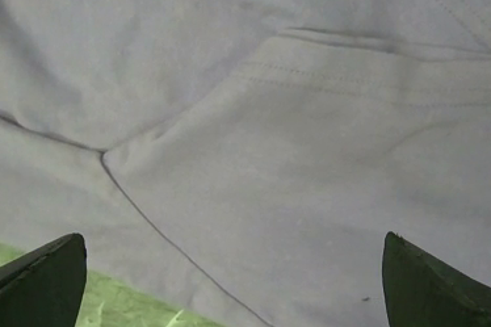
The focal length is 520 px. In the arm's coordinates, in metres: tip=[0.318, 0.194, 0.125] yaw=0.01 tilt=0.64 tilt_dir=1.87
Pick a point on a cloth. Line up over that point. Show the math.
Cloth: at (236, 74)
Where the gripper would land: (288, 163)
Offset right in the image: about -0.025 m
Offset up in the image: about 0.042 m
Image right, in the arm's axes = (cos(yaw), sin(yaw)) = (cos(0.01), sin(0.01)) = (1.000, 0.010)
Image up, in the arm's axes = (-sin(yaw), cos(yaw)) = (-0.010, 1.000)
Move = offset right * image right + offset up * image up = -0.025 * (1.000, 0.010) + 0.042 * (-0.010, 1.000) = (-0.025, 0.042) m
Target = tip + move = (0.318, 0.194) + (-0.025, 0.042) = (0.293, 0.236) m
Length of the move = sqrt((-0.025)^2 + 0.042^2) = 0.049 m
Lined up already (within 0.02 m)? 0.049 >= 0.02, so no
